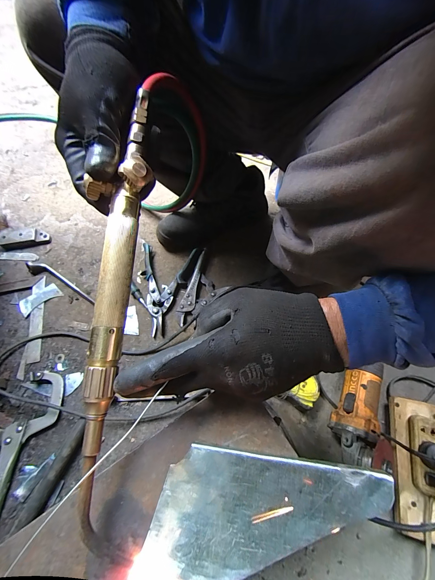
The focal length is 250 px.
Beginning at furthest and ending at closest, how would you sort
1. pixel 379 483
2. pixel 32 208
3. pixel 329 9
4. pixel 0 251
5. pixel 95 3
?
pixel 32 208 > pixel 0 251 > pixel 95 3 > pixel 379 483 > pixel 329 9

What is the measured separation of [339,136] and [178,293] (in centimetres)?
44.7

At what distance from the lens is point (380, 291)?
0.196 metres

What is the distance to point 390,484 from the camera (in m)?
0.207

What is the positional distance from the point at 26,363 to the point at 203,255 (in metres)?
0.442

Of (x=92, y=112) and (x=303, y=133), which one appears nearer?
(x=92, y=112)

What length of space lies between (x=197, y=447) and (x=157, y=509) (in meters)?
0.056

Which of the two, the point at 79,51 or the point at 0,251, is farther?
the point at 0,251

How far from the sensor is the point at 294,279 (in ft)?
1.466

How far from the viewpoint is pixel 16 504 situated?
401 mm

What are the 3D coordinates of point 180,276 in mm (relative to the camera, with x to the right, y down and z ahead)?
(-86, -31, 583)

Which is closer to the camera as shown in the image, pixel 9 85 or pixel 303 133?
pixel 303 133

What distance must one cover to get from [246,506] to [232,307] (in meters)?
0.167

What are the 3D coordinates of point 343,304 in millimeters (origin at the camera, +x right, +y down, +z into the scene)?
(103, 12, 202)

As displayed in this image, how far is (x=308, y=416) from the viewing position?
0.469 metres

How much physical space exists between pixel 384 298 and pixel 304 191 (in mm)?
106

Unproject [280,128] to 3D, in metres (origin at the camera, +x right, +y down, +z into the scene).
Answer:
(0.085, -0.218, 0.333)

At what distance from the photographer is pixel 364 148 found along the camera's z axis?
15.8 cm

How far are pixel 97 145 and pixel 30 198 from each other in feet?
2.393

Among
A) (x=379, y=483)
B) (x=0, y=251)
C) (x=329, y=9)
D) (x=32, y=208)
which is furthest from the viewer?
(x=32, y=208)

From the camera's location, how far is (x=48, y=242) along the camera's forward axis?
65.4 centimetres

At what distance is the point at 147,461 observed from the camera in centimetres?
22.5

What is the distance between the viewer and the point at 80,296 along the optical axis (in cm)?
58.3
